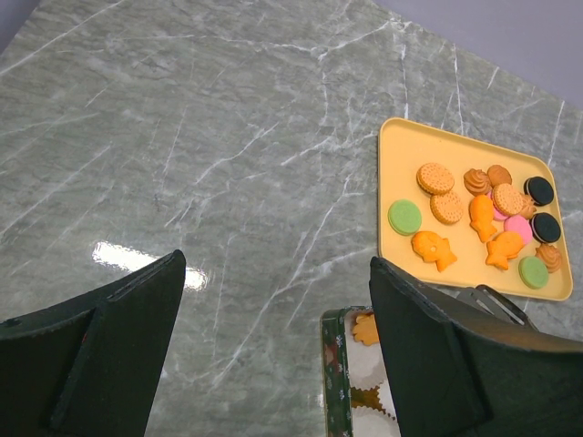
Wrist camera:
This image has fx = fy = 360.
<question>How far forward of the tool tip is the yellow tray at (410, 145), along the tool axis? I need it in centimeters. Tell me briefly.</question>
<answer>Still 31.6 centimetres.</answer>
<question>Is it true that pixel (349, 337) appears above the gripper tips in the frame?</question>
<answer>No.</answer>
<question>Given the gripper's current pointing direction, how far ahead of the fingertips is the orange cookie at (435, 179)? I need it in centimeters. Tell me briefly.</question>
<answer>Approx. 25.9 centimetres.</answer>
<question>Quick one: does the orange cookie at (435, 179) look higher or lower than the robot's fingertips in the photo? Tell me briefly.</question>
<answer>The orange cookie at (435, 179) is higher in the photo.</answer>
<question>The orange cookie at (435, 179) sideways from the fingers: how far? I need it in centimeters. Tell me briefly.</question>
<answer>Something like 19.3 centimetres to the right.</answer>
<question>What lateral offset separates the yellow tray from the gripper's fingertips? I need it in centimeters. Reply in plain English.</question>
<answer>16.9 centimetres to the right to line up with the yellow tray.</answer>
